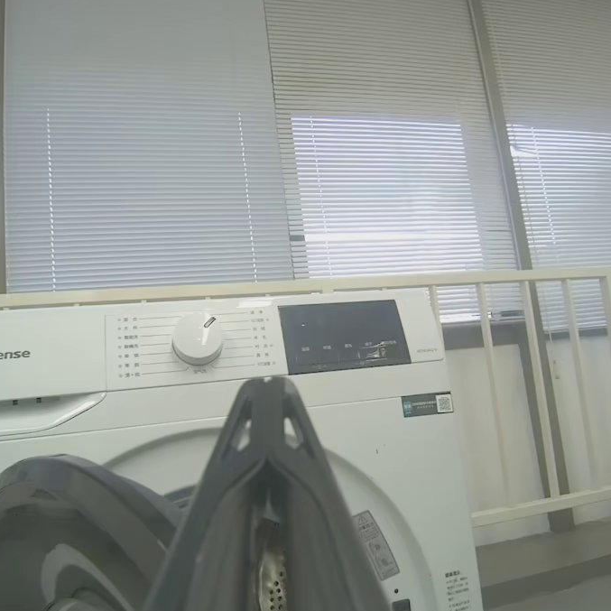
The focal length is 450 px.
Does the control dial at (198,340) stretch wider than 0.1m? no
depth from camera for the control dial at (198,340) 46.9cm
